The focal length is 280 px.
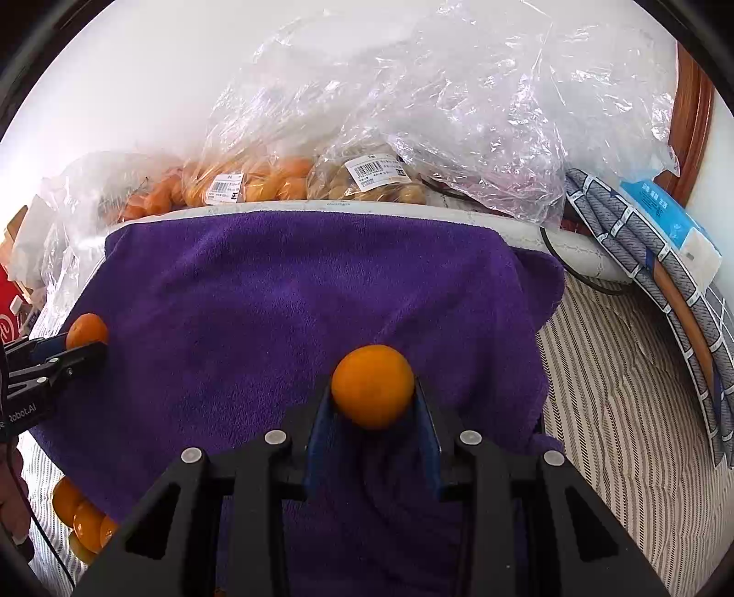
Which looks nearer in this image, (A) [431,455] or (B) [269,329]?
(A) [431,455]

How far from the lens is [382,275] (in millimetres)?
178

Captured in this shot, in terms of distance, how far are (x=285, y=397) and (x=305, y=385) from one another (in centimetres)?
1.2

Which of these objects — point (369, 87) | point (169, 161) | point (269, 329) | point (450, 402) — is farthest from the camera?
point (169, 161)

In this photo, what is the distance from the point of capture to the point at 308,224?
18.2cm

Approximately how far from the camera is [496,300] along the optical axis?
14.6cm

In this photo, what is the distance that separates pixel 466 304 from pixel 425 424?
3.62 inches

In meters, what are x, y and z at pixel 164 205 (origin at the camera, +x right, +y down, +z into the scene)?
(-0.259, -0.132, 0.263)

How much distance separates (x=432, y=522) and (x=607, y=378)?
0.149m

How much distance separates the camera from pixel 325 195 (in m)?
0.228

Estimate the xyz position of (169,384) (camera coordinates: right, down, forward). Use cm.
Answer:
(-12.5, 4.5, 13.7)

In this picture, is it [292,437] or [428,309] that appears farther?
[428,309]

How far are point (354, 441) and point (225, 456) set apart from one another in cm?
6.0

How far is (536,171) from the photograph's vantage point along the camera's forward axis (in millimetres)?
161

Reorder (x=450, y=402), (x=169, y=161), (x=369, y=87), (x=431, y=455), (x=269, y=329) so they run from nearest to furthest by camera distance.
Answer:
1. (x=431, y=455)
2. (x=450, y=402)
3. (x=269, y=329)
4. (x=369, y=87)
5. (x=169, y=161)

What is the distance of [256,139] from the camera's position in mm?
256

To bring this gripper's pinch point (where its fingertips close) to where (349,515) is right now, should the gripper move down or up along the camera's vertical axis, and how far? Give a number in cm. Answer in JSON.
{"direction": "down", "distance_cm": 5.0}

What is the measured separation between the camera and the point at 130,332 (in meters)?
0.157

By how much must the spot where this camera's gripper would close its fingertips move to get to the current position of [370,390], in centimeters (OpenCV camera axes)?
(-0.2, -0.7, -2.5)

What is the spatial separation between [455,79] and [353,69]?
0.106 metres

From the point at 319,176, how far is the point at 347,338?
0.160m

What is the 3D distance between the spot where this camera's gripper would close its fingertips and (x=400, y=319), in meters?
0.046

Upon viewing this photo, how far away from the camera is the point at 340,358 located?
142mm

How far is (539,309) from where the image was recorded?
164mm

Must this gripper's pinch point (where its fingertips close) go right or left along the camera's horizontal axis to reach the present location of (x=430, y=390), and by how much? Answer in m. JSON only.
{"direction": "right", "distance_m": 0.021}

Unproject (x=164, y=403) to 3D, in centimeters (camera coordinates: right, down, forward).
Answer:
(-12.5, 5.5, 12.9)

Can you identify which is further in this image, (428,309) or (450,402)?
(428,309)
